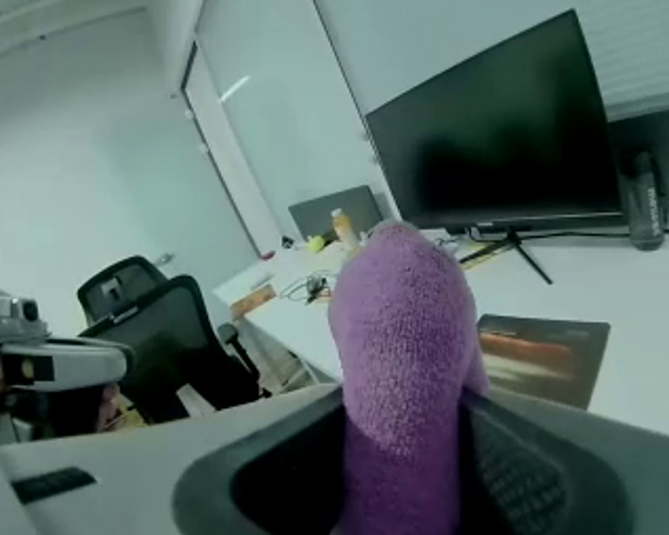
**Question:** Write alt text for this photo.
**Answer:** A gripper holds a fuzzy purple item in an office with a white desk, a monitor and black mesh chairs.

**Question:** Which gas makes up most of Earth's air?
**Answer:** Nitrogen

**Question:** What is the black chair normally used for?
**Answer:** It is used for sitting on, usually at a desk.

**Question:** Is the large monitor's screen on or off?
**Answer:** It looks off

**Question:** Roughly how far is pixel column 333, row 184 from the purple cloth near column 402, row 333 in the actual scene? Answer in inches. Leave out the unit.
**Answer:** 54.6

